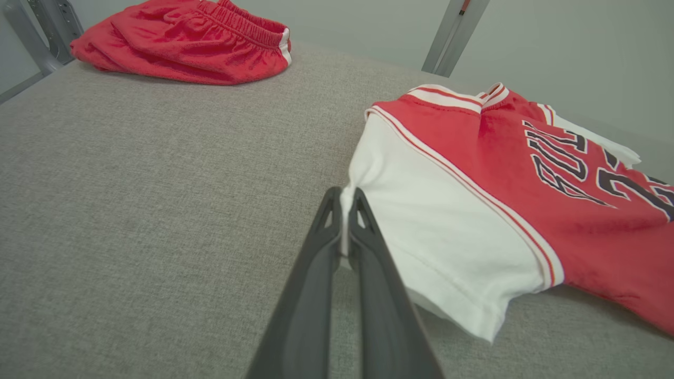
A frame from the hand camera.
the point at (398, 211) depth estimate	143 mm
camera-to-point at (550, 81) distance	643 mm
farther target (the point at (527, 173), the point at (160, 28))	the point at (160, 28)
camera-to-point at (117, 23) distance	257 mm
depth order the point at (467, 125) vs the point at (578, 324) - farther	the point at (467, 125)
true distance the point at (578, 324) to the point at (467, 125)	168 mm
